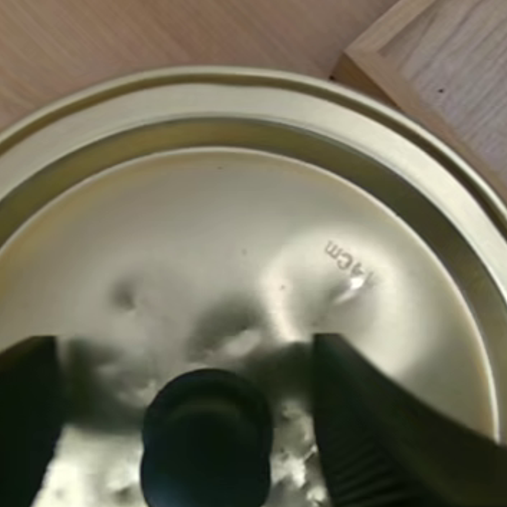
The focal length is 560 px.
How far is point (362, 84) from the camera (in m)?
0.190
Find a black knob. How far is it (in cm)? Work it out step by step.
Pixel: (207, 457)
Opposite edges: (143, 451), (271, 456)
Size in the image = sqrt((271 - 143)**2 + (456 - 451)**2) = 128 px
True size ~ 2.4 cm
Distance = focal length * true size / size in the image = 560 * 2.4 / 128 = 10.5 cm
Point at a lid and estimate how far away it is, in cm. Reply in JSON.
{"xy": [250, 236], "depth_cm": 13.3}
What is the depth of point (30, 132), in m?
0.130
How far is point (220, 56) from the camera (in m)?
0.209
